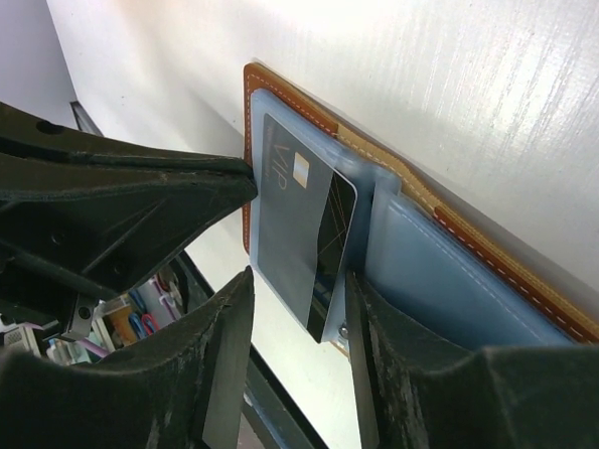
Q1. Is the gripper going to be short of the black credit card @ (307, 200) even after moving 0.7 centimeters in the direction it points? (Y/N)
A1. Y.

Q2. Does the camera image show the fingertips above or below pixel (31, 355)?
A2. Above.

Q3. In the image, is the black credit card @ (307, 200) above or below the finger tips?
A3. Above.

